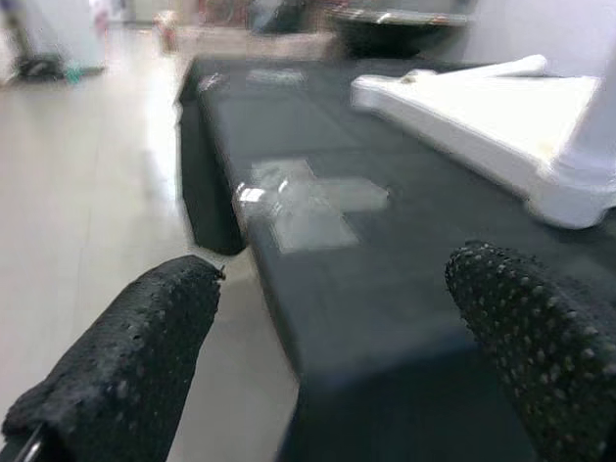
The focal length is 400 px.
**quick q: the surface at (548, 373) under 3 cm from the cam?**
nope

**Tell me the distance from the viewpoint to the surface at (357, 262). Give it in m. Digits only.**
0.27

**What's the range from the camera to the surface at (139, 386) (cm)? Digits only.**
6

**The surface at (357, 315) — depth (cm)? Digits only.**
23

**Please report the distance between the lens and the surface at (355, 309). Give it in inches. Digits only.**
9

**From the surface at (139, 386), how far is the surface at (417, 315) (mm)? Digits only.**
194

